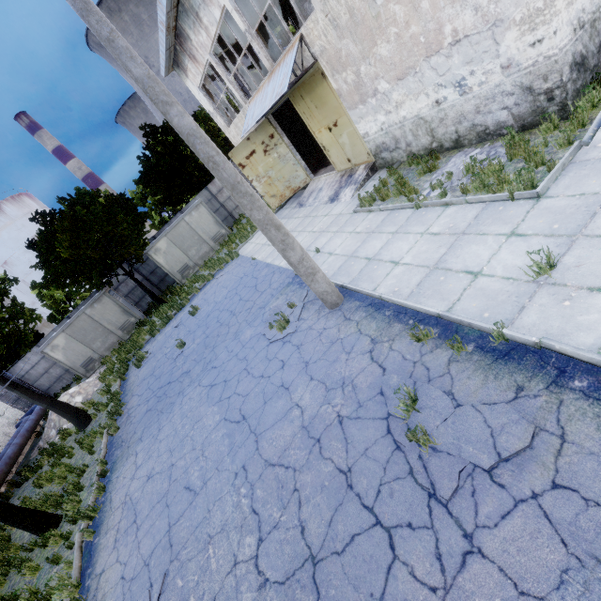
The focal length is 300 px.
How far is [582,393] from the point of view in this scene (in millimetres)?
3271

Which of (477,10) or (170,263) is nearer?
(477,10)

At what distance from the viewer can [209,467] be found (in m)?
6.36

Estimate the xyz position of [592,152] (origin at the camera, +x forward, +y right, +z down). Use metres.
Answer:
(5.59, 5.42, -2.75)

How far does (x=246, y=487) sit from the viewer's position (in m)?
5.34

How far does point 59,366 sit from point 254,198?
25.6 meters

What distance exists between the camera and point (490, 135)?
8.17 m

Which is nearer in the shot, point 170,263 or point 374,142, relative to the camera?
point 374,142

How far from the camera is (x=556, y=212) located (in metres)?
5.16

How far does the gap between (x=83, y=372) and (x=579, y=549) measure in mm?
25091

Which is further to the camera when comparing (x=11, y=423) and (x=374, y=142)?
(x=11, y=423)

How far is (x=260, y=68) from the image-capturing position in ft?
67.1

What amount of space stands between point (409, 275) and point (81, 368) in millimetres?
22833

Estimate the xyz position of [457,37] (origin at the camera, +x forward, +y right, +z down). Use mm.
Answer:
(6996, 3662, -6133)

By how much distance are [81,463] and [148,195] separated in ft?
86.5

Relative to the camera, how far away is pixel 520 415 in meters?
3.40

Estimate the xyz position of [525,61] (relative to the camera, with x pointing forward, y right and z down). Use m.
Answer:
(6.47, 4.84, -5.15)

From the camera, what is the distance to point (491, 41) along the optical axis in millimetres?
6621

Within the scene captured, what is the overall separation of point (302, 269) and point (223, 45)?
56.5 ft

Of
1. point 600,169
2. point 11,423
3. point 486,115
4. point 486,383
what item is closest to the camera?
point 486,383

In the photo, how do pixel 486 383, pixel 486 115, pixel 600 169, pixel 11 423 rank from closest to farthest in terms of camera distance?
pixel 486 383 → pixel 600 169 → pixel 486 115 → pixel 11 423

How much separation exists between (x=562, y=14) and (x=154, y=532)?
1303 cm

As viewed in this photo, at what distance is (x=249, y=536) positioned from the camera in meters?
4.65
